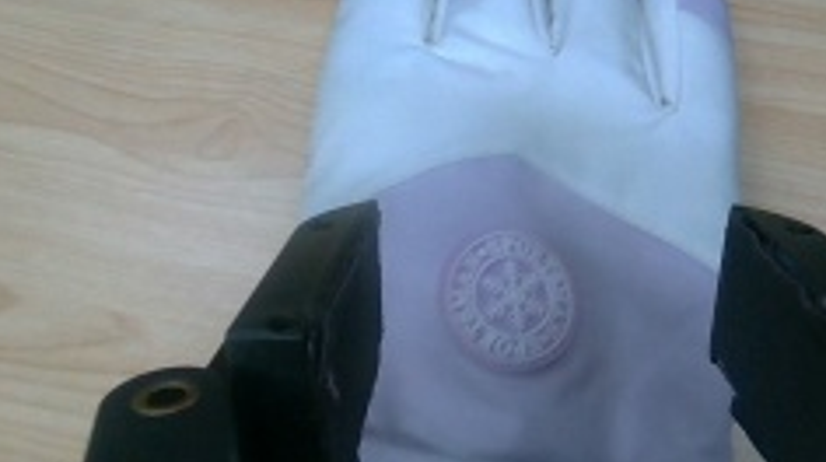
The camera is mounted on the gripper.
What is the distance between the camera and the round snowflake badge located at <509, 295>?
Approximately 15.4 cm
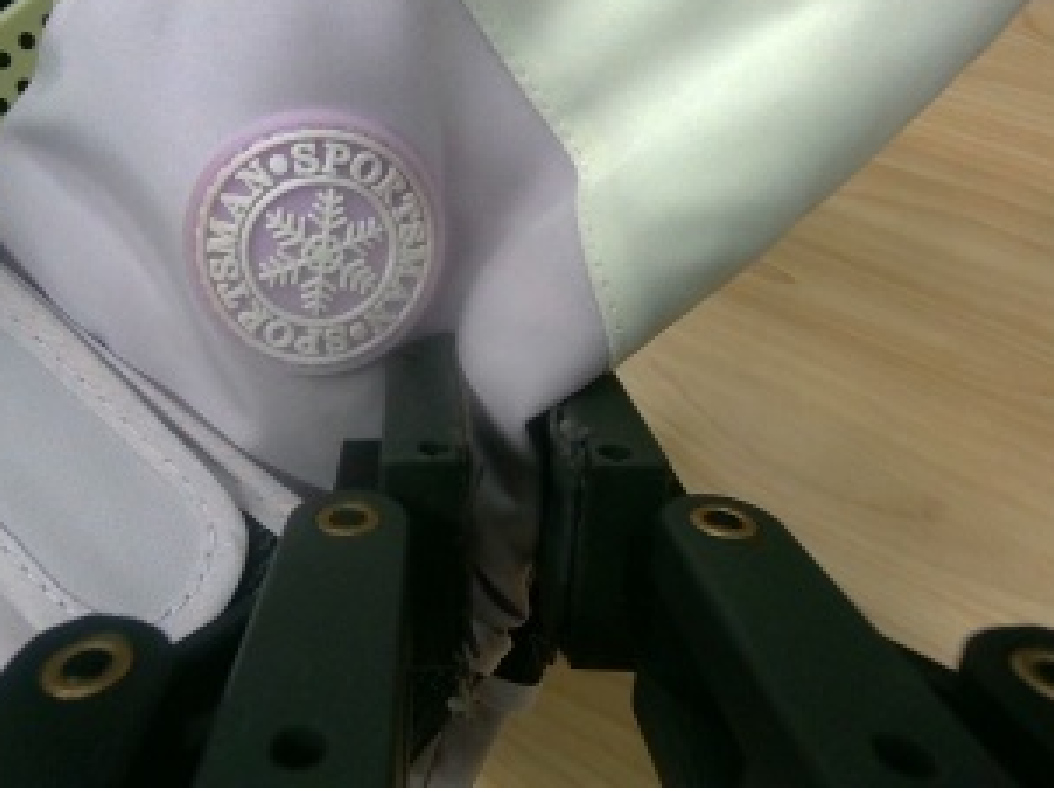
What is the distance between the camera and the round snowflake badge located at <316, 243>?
Approximately 8.4 cm
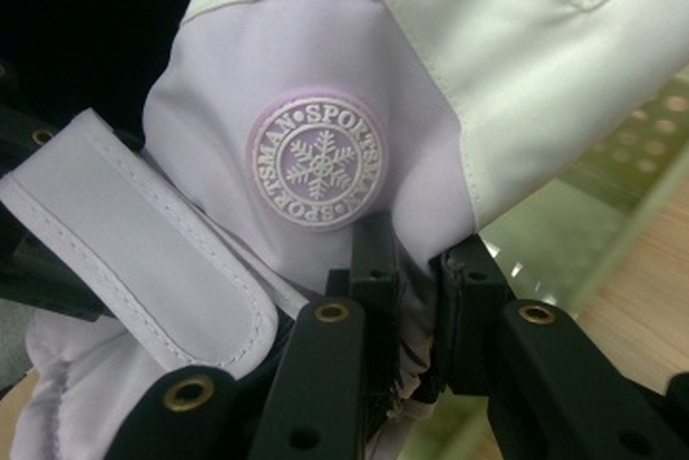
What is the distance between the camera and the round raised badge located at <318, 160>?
Approximately 8.3 cm
